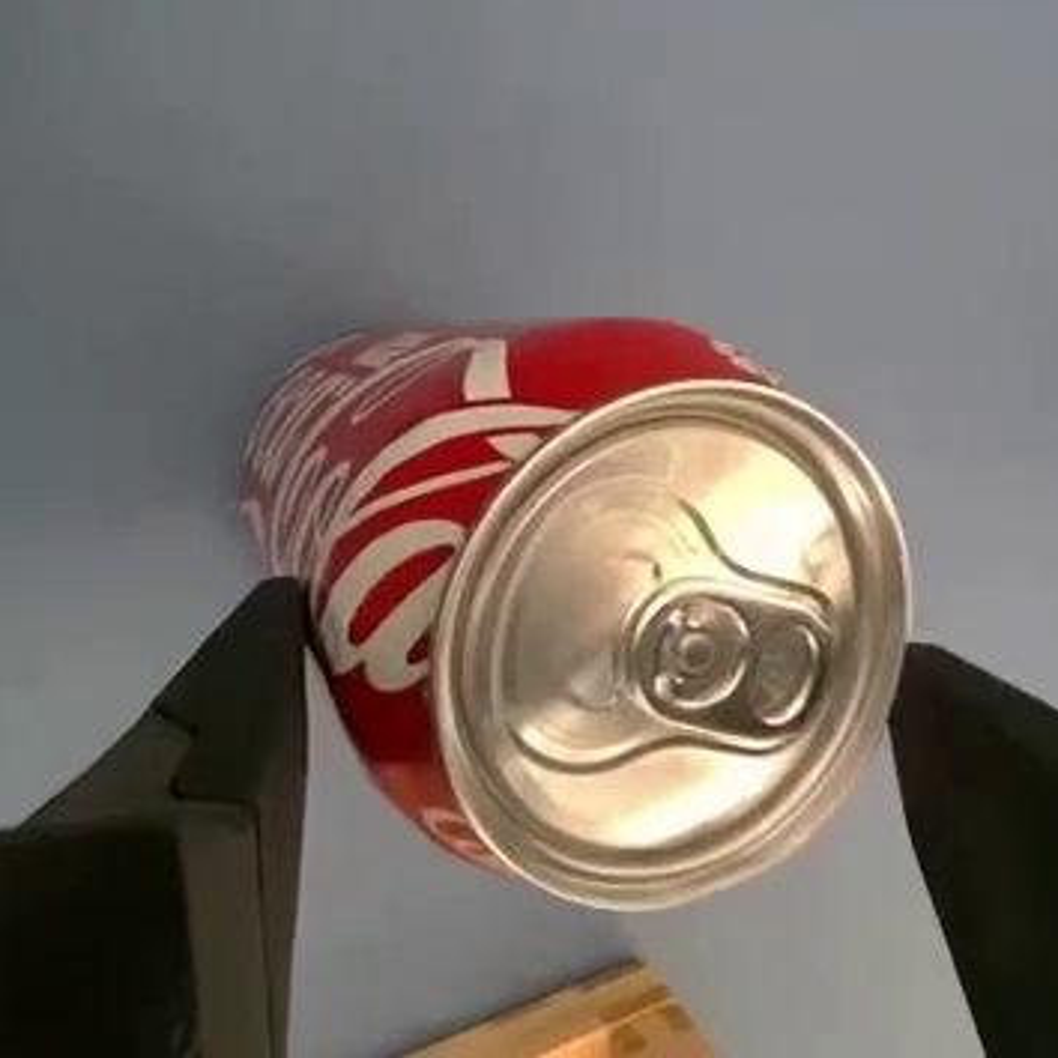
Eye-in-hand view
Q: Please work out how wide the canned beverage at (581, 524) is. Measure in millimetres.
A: ~61 millimetres.
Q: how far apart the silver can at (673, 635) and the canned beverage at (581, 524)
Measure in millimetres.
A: ~14 millimetres.
